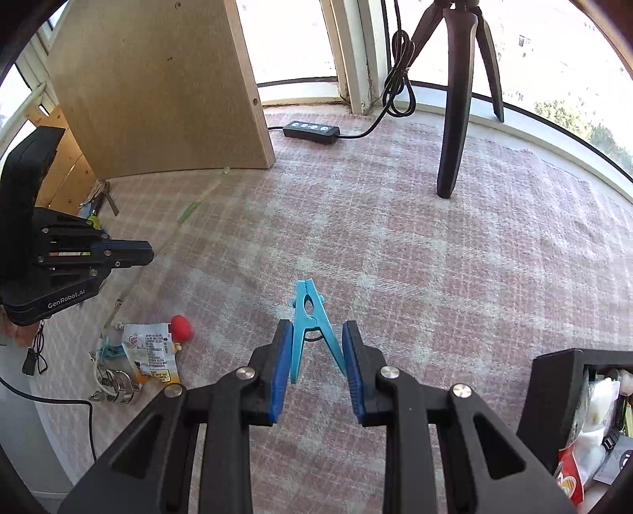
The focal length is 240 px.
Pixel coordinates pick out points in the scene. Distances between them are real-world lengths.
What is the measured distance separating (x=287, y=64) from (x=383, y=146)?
0.20 m

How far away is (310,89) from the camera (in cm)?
26.9

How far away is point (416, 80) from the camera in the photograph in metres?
0.22

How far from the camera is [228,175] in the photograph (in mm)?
247

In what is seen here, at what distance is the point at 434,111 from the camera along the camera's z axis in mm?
225

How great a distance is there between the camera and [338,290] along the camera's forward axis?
0.17 meters

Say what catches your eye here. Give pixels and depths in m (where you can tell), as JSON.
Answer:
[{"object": "red-capped toy", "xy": [181, 327], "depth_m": 0.167}, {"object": "black container", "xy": [554, 395]}, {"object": "blue clothespin", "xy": [311, 312]}, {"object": "sachet", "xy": [152, 352], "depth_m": 0.150}, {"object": "tripod leg", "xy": [455, 119], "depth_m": 0.133}, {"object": "power strip", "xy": [313, 129], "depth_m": 0.230}]

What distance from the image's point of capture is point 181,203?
248 mm

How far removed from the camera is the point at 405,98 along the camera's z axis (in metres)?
0.23

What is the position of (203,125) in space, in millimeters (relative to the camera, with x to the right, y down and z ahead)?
(-120, -146, 207)

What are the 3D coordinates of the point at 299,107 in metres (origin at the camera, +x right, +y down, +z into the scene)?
(-0.024, -0.209, 0.279)

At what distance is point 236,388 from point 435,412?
0.216ft

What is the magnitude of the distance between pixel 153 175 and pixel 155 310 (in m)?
0.24

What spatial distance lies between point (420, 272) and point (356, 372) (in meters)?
0.10

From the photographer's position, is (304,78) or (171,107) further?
(304,78)

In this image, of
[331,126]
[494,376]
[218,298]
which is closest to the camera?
[494,376]

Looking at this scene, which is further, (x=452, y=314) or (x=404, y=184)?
(x=404, y=184)

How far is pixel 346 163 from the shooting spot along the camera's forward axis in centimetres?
21.7
